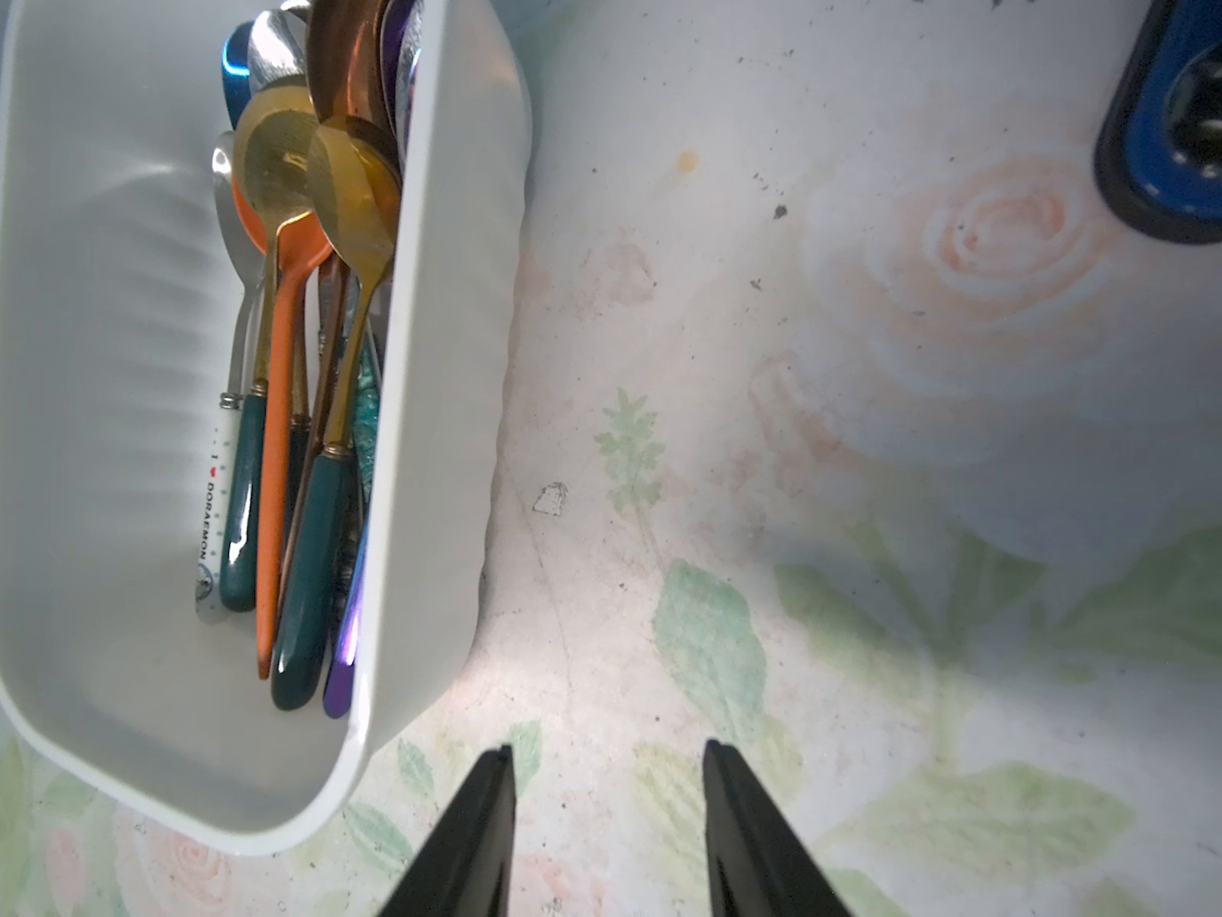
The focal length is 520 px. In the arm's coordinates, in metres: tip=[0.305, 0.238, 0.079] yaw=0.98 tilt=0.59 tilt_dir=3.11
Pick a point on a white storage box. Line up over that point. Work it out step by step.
White storage box: at (132, 692)
Where the gripper would land: (666, 653)
Gap right in the picture: about -0.168 m
Gap up in the picture: about -0.017 m
Picture right, in the arm's axes = (cos(yaw), sin(yaw)) = (cos(0.98), sin(0.98)) = (0.557, 0.830)
Picture up, in the arm's axes = (-sin(yaw), cos(yaw)) = (-0.830, 0.557)
Move = gap right * picture right + gap up * picture up = -0.168 * (0.557, 0.830) + (-0.017) * (-0.830, 0.557) = (-0.079, -0.149) m
Goal = tip + move = (0.305, 0.238) + (-0.079, -0.149) = (0.226, 0.089) m
Distance to move = sqrt((-0.079)^2 + (-0.149)^2) = 0.169 m
Lined up before moving (within 0.02 m)? 0.169 >= 0.02, so no
